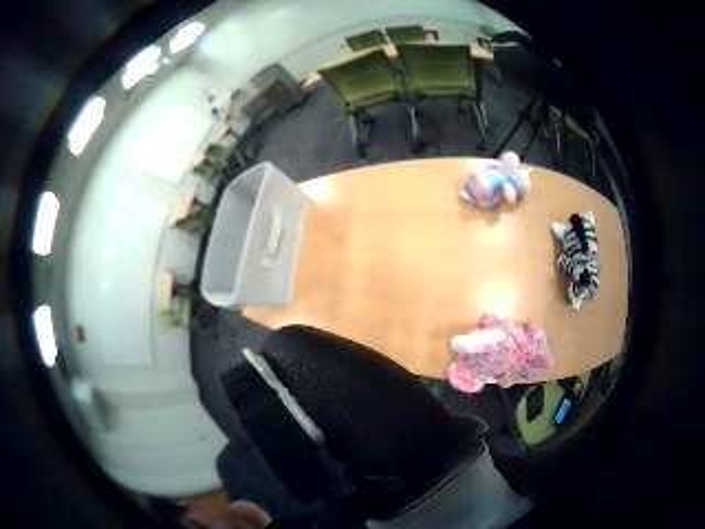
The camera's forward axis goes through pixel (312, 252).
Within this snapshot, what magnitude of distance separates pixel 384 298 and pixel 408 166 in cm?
30.1

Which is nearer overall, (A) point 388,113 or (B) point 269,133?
(A) point 388,113

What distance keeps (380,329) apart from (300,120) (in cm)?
274.4

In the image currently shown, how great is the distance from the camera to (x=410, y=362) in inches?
9.51

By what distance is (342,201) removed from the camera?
0.414 meters

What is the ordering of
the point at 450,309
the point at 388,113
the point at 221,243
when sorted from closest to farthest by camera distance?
the point at 450,309
the point at 221,243
the point at 388,113

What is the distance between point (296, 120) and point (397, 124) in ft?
5.332

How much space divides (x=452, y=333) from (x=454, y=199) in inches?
9.85

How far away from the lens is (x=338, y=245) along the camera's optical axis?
39.1 cm

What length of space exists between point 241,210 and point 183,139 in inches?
131.23

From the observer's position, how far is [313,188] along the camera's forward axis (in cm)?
47.8

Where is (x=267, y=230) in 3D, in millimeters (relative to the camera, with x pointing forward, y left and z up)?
(366, 100, 50)

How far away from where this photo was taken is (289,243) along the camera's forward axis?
16.53 inches

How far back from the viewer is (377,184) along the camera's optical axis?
0.371 m

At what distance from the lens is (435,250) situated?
10.68 inches

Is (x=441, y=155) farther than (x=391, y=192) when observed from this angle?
Yes

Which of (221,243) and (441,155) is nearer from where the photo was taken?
(221,243)

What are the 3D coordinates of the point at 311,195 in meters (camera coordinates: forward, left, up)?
(0.478, 0.004, 0.168)

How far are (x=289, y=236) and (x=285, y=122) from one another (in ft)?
9.270

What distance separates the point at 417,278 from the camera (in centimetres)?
27.8

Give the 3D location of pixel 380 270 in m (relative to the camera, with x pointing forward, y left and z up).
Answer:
(0.324, -0.132, -0.033)

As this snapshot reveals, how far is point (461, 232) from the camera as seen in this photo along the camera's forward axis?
0.813ft

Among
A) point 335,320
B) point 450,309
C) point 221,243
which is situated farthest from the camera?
point 221,243
